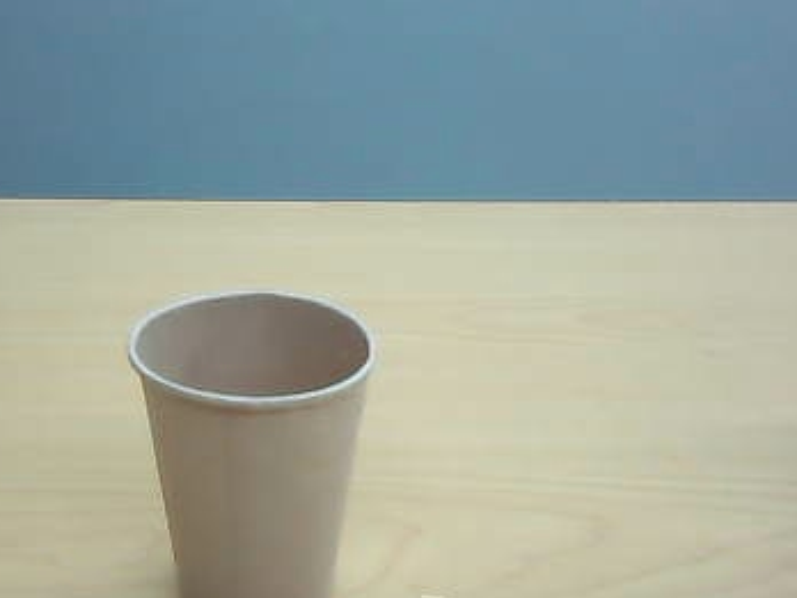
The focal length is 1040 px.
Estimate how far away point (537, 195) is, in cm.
72.8
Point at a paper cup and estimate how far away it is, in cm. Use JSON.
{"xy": [253, 470], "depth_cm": 29.7}
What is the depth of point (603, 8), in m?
0.669
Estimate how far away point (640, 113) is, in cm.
70.2
